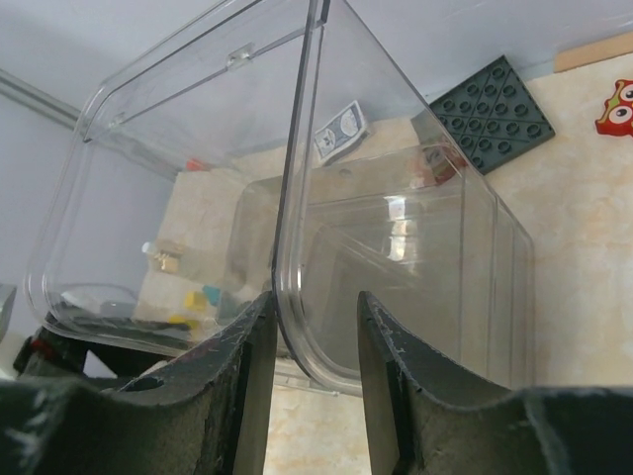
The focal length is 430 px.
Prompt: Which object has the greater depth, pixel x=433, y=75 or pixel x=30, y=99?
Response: That would be pixel x=30, y=99.

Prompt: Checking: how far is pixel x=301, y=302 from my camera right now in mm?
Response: Roughly 139 mm.

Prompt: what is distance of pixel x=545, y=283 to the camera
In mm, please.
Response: Approximately 382 mm.

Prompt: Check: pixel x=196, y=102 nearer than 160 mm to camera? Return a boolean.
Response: false

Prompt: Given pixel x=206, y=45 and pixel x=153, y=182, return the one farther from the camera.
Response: Pixel x=153, y=182 sits farther back.

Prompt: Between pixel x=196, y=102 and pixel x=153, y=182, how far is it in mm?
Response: Best guess: 81 mm.

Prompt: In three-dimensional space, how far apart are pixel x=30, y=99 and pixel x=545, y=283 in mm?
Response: The distance is about 865 mm.

